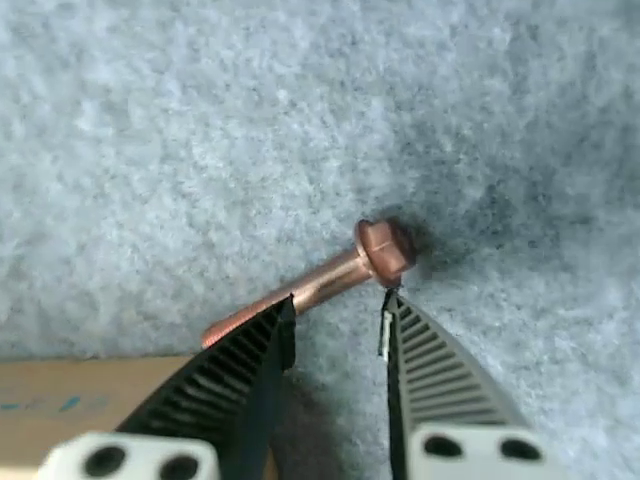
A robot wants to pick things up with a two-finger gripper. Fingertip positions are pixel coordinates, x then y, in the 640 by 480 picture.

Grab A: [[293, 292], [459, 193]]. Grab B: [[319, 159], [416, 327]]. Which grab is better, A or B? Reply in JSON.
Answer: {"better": "B", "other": "slips"}

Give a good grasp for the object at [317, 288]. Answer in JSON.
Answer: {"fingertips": [[313, 186], [396, 318]]}

